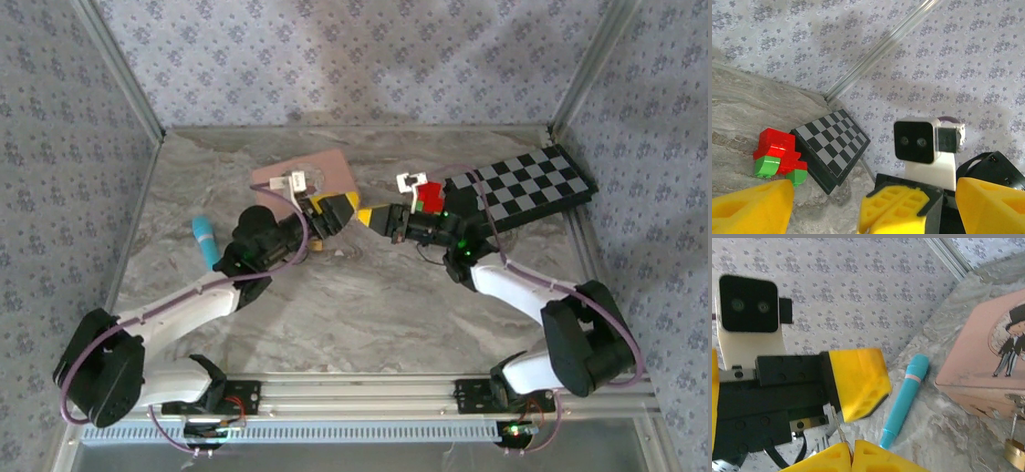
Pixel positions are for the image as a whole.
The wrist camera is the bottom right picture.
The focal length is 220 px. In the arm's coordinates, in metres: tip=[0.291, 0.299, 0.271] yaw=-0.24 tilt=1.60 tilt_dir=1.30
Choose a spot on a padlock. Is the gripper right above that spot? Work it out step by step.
Padlock: pixel (1017, 453)
Going straight down, the gripper lands at: (851, 453)
Error right in the image: about 0.045 m
Error up in the image: about 0.121 m
Image right, in the arm's axes = (cos(yaw), sin(yaw)) = (cos(-0.24), sin(-0.24)) = (0.971, -0.238)
Image up, in the arm's axes = (-sin(yaw), cos(yaw)) = (0.238, 0.971)
Move = error right * image right + error up * image up = 0.045 * (0.971, -0.238) + 0.121 * (0.238, 0.971) = (0.072, 0.107) m
Target = tip + move = (0.291, 0.299) + (0.072, 0.107) = (0.363, 0.406) m
Distance to move = sqrt(0.072^2 + 0.107^2) = 0.129 m
Lined up (within 0.02 m)? 0.129 >= 0.02, so no
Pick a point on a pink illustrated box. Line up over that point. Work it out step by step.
Pink illustrated box: pixel (982, 361)
Going straight down, the gripper lands at: (851, 453)
Error right in the image: about 0.099 m
Error up in the image: about 0.203 m
Image right, in the arm's axes = (cos(yaw), sin(yaw)) = (cos(-0.24), sin(-0.24)) = (0.971, -0.238)
Image up, in the arm's axes = (-sin(yaw), cos(yaw)) = (0.238, 0.971)
Move = error right * image right + error up * image up = 0.099 * (0.971, -0.238) + 0.203 * (0.238, 0.971) = (0.144, 0.174) m
Target = tip + move = (0.291, 0.299) + (0.144, 0.174) = (0.435, 0.473) m
Distance to move = sqrt(0.144^2 + 0.174^2) = 0.226 m
Lined up to begin with (within 0.02 m)? 0.226 >= 0.02, so no
